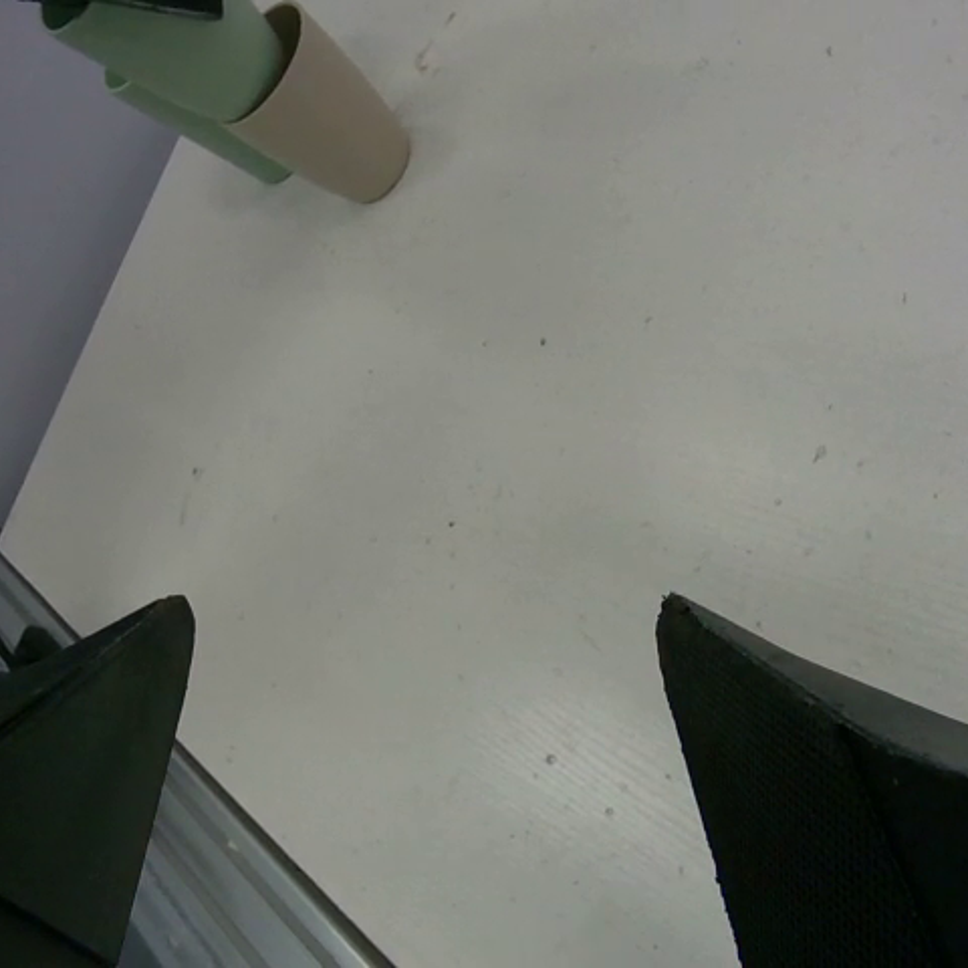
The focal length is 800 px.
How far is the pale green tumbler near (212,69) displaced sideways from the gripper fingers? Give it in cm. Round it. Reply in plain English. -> The horizontal offset in the image from the tool tip to the pale green tumbler near (212,69) is 11 cm to the left.
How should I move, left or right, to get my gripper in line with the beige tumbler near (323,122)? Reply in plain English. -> To grasp the beige tumbler near (323,122), the jaws have to slide left.
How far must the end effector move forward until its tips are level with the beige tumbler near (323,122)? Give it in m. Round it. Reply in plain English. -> Projected onto the approach axis, the distance from the fingertips to the beige tumbler near (323,122) comes to 0.37 m.
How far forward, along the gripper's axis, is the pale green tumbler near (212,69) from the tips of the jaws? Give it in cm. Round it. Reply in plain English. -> The approach-axis offset between the TCP and the pale green tumbler near (212,69) is 34 cm.
